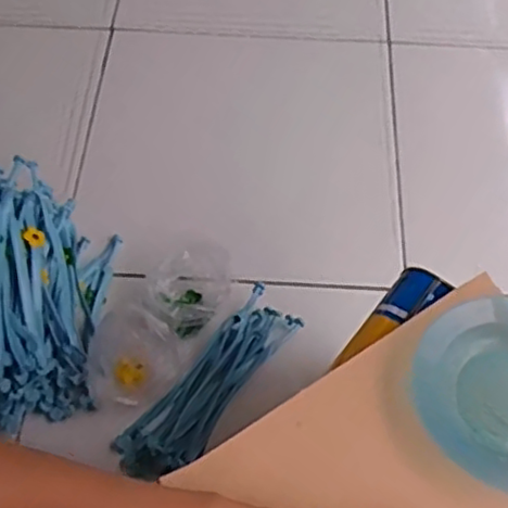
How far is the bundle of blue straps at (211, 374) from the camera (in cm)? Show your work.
Edge pixels: (280, 313), (131, 476)
Physical size ≈ 22.7 cm
Size in pixels = √((280 - 131)² + (476 - 313)²) = 221 px
Focal length ≈ 700 px
Depth = focal length × physical size / size in pixels = 700 × 22.7 / 221 = 71.9 cm
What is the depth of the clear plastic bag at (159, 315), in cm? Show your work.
Edge pixels: (226, 254), (94, 401)
Physical size ≈ 20.6 cm
Size in pixels = √((226 - 94)² + (401 - 254)²) = 198 px
Depth = focal length × physical size / size in pixels = 700 × 20.6 / 198 = 72.8 cm
